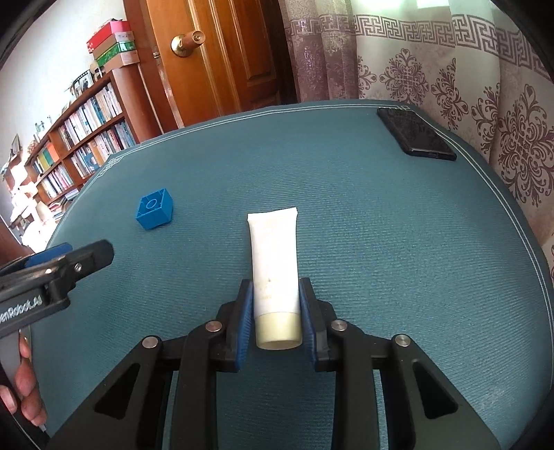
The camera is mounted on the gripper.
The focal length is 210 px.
Input: How much more remote from the camera is the surface at 310,69 than the surface at 346,136 in cm? Round it. Say it as you would aloud.
Output: Seventeen centimetres.
Input: Which one is closer to the lens, the surface at 359,324 or the surface at 402,195, in this image?
Output: The surface at 359,324.
Input: Give the 3D distance separating the surface at 402,195 and the surface at 221,237. Give it in cm. Round it. Say it as you would aloud.
Output: Sixteen centimetres.
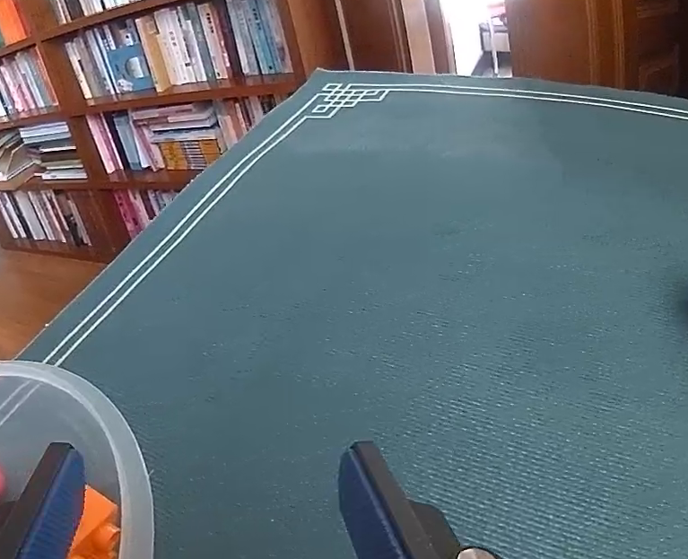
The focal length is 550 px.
Input: How much more remote from the camera is the surface at 483,3 than the surface at 294,528 in cm? Round it. Say it as you would aloud.
Output: Two hundred forty-eight centimetres.
Input: Which one is closer to the lens, the surface at 123,509 or the surface at 596,36, in this image?
Output: The surface at 123,509.
Input: Give the 3D distance separating the surface at 596,36 and the surface at 59,260. Give it in cm. Round it. Say it as you would aloud.
Output: One hundred eighty-seven centimetres.
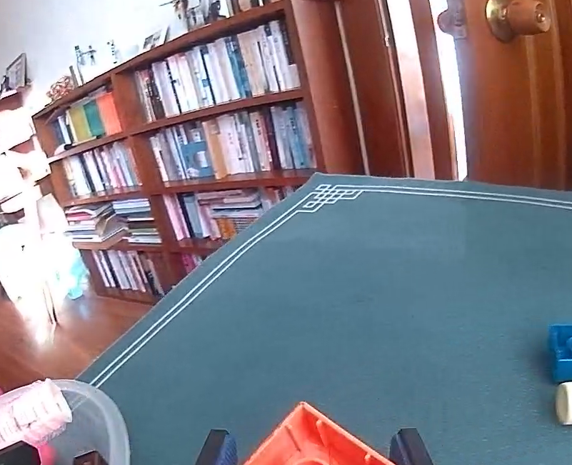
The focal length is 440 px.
Input: How much more remote from the camera is the surface at 31,71 than the surface at 547,446 in cm? Round it. Say it as you would aloud.
Output: One hundred ninety-nine centimetres.
Input: Which one is closer to the lens, the surface at 27,198 or the surface at 438,433, in this image?
Output: The surface at 438,433.
Input: Give the 3D distance separating the surface at 510,106 and the surface at 7,113. Give it in cm. Round it. Say it as you would aloud.
Output: Two hundred seventy-three centimetres.
